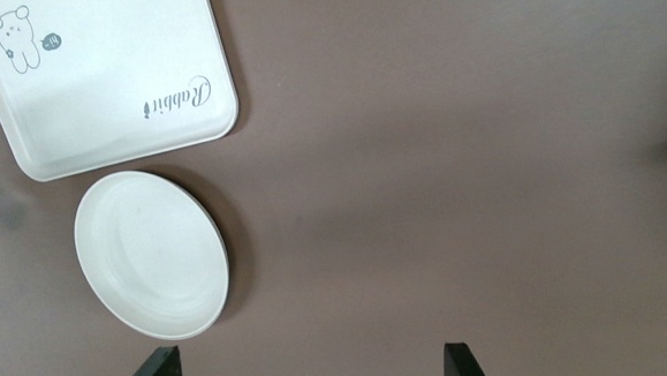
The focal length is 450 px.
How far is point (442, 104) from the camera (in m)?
0.373
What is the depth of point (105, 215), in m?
0.505
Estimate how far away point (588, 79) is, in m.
0.337
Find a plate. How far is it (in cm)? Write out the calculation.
Location: (151, 254)
Endpoints: (88, 190), (216, 318)
Apparent size = √((216 - 88)² + (318 - 190)²) = 181 px
Real size ≈ 19.9 cm
Distance = focal length · real size / apparent size = 450 · 19.9 / 181 = 49.5 cm
